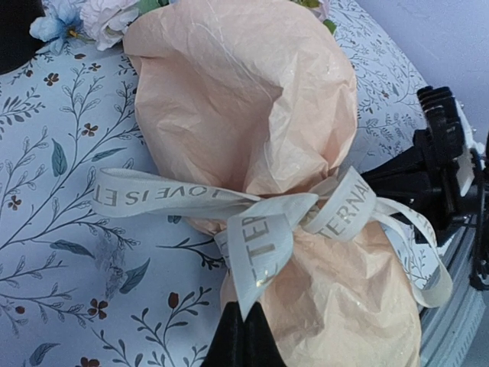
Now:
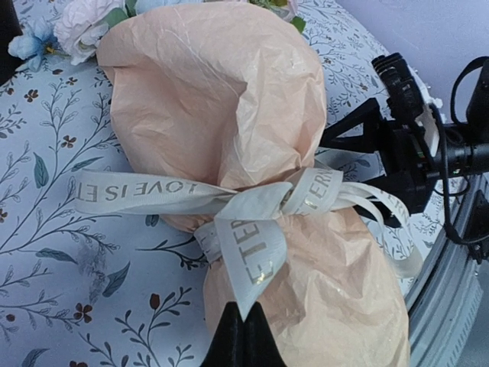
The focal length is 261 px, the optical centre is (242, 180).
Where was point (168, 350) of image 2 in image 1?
[184, 350]
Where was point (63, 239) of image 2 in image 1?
[80, 231]
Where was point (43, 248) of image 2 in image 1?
[59, 239]
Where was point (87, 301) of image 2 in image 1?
[103, 297]
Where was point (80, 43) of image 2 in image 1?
[108, 28]
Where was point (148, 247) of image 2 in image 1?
[169, 244]
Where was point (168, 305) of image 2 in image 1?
[187, 304]
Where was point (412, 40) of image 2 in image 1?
[433, 50]
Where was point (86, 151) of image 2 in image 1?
[108, 140]
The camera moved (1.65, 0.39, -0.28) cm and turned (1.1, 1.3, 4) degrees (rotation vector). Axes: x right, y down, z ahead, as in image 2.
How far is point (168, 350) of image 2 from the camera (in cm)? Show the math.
Same point in image 1: (184, 350)
Lens distortion: too large to triangulate
Depth by eye ≈ 15.3 cm
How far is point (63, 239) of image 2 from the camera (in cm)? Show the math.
Same point in image 1: (80, 231)
Lens distortion: too large to triangulate
Depth by eye ≈ 15.9 cm
